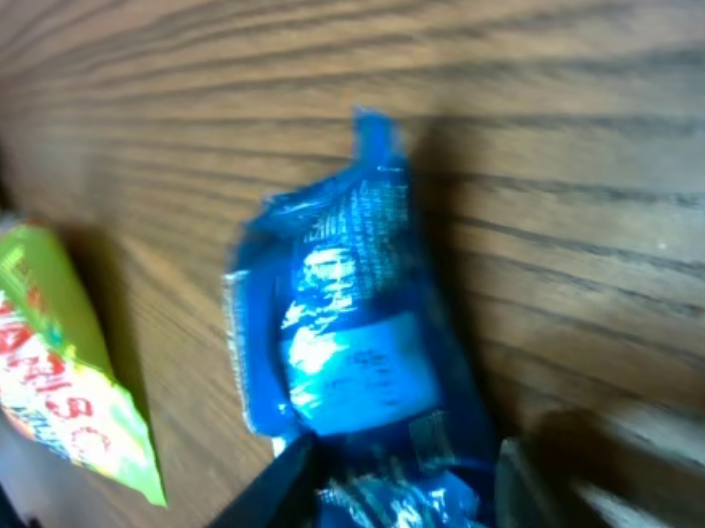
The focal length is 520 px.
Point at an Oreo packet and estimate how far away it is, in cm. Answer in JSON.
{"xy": [350, 358], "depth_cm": 8.6}
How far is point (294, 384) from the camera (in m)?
0.089
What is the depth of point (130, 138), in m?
0.185
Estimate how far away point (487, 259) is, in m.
0.098
